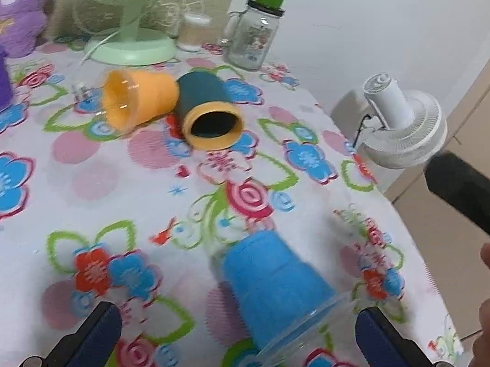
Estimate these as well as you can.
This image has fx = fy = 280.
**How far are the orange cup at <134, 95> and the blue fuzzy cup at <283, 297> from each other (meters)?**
Best guess: 0.231 meters.

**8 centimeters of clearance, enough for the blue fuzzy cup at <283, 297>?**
Yes

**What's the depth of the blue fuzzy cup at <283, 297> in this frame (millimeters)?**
166 millimeters.

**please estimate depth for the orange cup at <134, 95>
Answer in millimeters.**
About 250 millimeters.

